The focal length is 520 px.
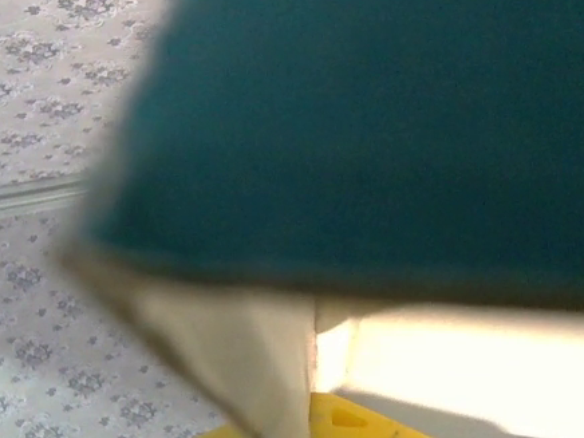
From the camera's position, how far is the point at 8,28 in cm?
50.8

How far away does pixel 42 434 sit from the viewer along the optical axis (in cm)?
71.9

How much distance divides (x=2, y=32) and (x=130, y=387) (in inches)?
19.49

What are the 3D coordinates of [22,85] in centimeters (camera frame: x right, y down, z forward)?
(-30.3, -15.0, 58.8)

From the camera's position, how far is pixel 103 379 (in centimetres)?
75.5

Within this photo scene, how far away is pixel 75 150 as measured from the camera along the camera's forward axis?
2.463 feet

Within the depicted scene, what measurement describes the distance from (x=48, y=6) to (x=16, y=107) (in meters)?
0.177

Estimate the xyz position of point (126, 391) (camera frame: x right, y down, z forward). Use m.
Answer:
(-0.240, 0.251, 0.754)

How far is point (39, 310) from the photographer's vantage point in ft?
2.537

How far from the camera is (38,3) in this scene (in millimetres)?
487

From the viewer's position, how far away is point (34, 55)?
550 millimetres

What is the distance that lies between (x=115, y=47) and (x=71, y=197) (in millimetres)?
332

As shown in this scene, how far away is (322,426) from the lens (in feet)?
0.257

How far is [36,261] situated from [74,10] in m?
0.432

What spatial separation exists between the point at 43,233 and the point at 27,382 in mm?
222

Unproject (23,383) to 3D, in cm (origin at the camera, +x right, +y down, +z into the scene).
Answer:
(-38.2, 23.4, 73.8)

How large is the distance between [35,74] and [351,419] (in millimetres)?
606

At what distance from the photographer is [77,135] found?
717mm
